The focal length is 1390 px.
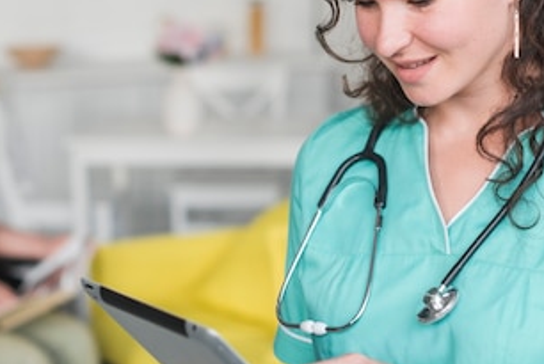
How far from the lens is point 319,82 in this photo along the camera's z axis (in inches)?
246

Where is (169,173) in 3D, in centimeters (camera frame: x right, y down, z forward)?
(-45, -4, 615)

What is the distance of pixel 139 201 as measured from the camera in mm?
6110

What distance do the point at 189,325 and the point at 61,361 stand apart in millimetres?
2342

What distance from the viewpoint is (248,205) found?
5.04 m

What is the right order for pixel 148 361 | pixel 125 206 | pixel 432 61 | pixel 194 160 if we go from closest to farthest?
pixel 432 61 → pixel 148 361 → pixel 194 160 → pixel 125 206

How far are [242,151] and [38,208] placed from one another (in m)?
0.87

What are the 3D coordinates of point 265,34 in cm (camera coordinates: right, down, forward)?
(-3, -69, 650)

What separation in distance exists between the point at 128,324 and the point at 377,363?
0.74 ft

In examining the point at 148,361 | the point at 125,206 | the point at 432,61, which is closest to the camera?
the point at 432,61

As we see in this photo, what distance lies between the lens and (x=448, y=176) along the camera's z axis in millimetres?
1316

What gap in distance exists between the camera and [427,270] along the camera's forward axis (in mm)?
1265

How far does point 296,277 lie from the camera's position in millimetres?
1376

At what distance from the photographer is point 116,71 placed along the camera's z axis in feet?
19.4

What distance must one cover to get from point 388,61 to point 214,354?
1.05ft

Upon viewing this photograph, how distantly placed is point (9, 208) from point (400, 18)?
13.1 feet

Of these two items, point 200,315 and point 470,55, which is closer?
point 470,55

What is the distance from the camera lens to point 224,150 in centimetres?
460

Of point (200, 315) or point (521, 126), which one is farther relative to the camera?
point (200, 315)

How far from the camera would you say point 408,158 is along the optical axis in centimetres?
135

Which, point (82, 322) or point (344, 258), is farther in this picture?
point (82, 322)

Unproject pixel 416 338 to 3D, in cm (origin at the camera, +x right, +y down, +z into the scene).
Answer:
(13, 14, 125)

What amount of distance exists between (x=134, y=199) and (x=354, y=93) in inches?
185
